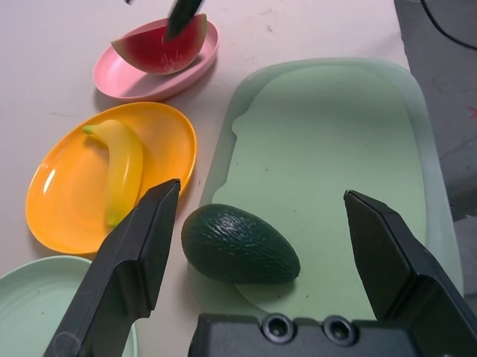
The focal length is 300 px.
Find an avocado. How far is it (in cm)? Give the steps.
Pixel: (238, 244)
Edge pixels: (182, 229), (299, 268)
Size in the image = sqrt((299 - 182)**2 + (268 - 229)**2) = 123 px
Physical size ~ 9.0 cm
Distance = focal length * physical size / size in the image = 300 * 9.0 / 123 = 22.0 cm
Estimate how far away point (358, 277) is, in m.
0.22
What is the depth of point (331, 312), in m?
0.21
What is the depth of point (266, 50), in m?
0.41
